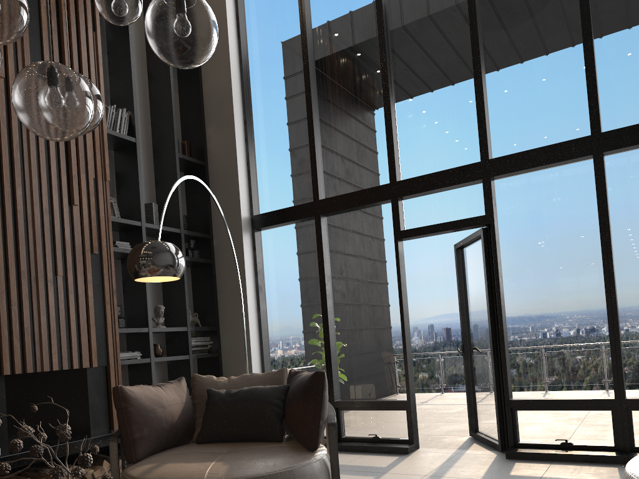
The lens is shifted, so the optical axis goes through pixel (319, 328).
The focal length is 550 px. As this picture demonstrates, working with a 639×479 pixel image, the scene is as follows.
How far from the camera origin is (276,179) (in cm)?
596

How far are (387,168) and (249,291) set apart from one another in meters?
1.93

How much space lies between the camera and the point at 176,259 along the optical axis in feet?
9.92

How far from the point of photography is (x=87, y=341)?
4486 millimetres

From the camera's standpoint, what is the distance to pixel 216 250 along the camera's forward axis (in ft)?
19.9

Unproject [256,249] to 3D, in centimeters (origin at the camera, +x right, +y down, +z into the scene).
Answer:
(-70, -87, 600)

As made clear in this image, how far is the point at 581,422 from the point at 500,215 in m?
1.85

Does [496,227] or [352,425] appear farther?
[352,425]

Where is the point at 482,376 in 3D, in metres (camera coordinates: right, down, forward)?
(1.54, 0.46, 5.19)

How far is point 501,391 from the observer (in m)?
4.73

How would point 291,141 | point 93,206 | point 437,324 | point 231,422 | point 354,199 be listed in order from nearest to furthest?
point 231,422
point 93,206
point 354,199
point 291,141
point 437,324

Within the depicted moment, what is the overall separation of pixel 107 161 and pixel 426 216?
114 inches

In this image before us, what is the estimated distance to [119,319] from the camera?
516 centimetres

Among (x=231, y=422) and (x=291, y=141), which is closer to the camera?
(x=231, y=422)

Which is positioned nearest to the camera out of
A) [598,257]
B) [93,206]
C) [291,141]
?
[598,257]

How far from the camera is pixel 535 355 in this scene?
4588mm

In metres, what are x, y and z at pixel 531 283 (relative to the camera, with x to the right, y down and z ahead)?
(1.79, -0.38, 4.59)

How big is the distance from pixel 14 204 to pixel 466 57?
395 cm

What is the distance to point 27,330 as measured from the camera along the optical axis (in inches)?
160

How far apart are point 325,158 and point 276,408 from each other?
2.98m

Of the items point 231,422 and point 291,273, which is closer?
point 231,422

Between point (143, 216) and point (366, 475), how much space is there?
321 cm

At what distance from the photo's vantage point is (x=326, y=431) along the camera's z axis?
152 inches
